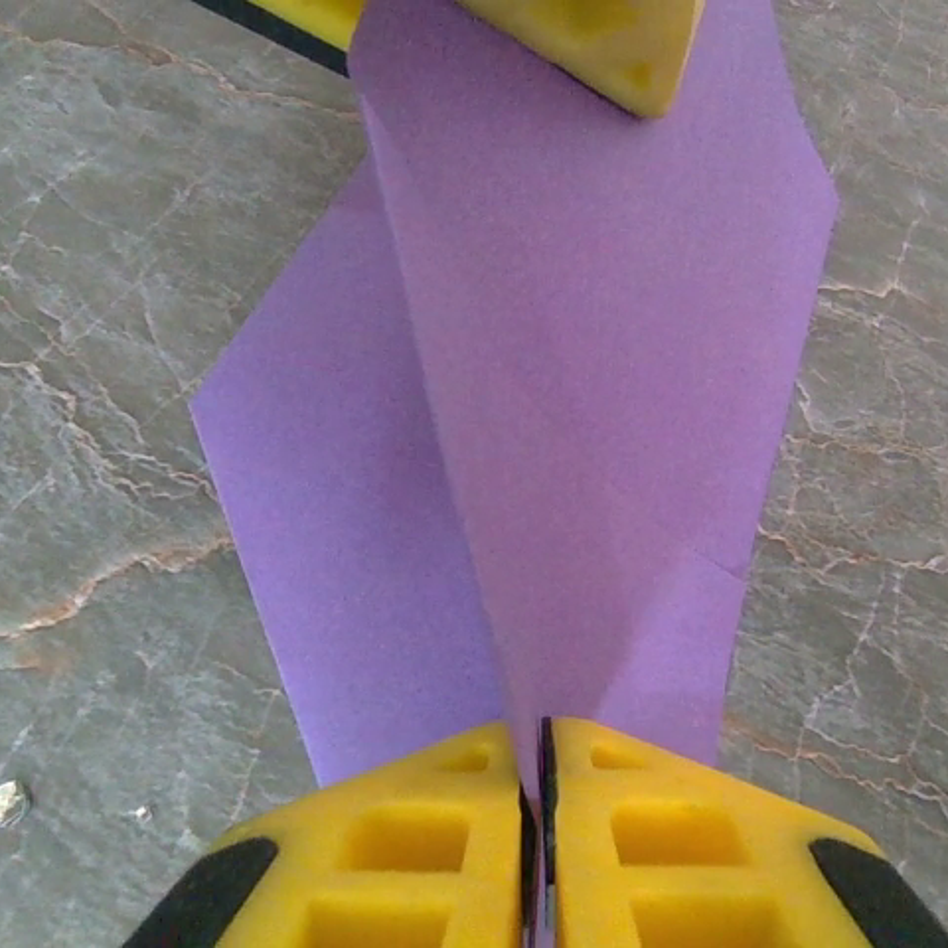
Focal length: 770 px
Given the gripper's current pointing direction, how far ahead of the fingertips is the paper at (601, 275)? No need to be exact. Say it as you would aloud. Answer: Fifty-four millimetres
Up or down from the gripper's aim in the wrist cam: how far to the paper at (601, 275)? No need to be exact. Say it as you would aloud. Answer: Forty-seven millimetres up
